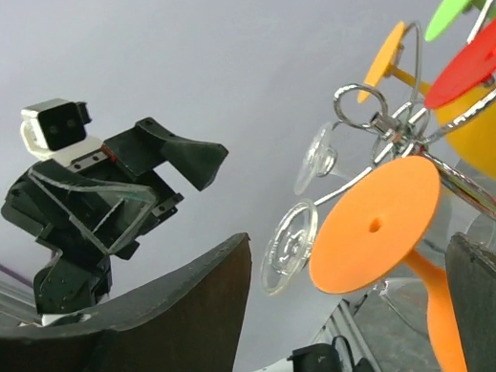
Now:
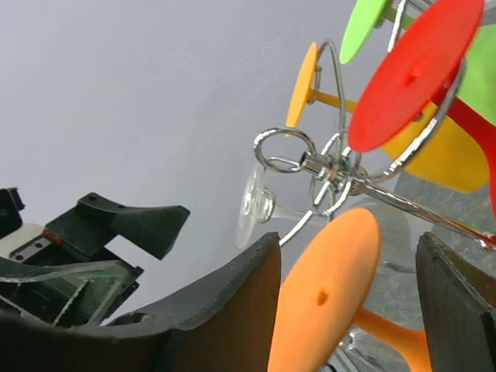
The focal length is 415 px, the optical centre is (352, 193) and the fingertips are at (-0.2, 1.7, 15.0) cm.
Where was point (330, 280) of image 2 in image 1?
[385, 213]
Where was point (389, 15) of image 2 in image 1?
[478, 3]
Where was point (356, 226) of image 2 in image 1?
[418, 169]
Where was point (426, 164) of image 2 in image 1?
[484, 154]
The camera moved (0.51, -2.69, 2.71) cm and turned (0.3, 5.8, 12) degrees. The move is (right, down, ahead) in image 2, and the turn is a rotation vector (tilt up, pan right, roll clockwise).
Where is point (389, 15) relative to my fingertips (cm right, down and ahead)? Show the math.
In image 1: (478, 3)
Lens distortion: too large to triangulate
Depth by eye ≈ 21.1 cm
Right of the camera = (x - centre x) · depth / focal length = (389 - 352) · 21.1 / 415 = 1.9 cm
Down from the camera = (y - centre y) · depth / focal length = (15 - 193) · 21.1 / 415 = -9.1 cm
Offset = (right, down, depth) - fingertips = (1.9, -9.1, 21.1) - (-0.2, 1.7, 15.0) = (2.1, -10.8, 6.1) cm
Between the fingers? no
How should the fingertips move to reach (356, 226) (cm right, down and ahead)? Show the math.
In image 1: (418, 169)
Lens distortion: small
Corrected for the turn = (418, 169) rotated by (-0.3, -5.8, -12) degrees = (370, 163)
Disparity in y = 163 - 226 = -63 px
Pixels from centre = 163 - 193 = -30 px
Depth = (focal length · move down - pixels from centre · move ahead) / disparity = (415 · (-2.69) - (-30) · 2.71) / (-63) = (-1116.35 - (-81.3)) / (-63) = -1035.05 / (-63) = 16.4 cm
Right of the camera = (x - centre x) · depth / focal length = (356 - 352) · 16.4 / 415 = 0.2 cm
Down from the camera = (y - centre y) · depth / focal length = (226 - 193) · 16.4 / 415 = 1.3 cm
Offset = (right, down, depth) - fingertips = (0.2, 1.3, 16.4) - (-0.2, 1.7, 15.0) = (0.4, -0.4, 1.4) cm
Between the fingers? maybe
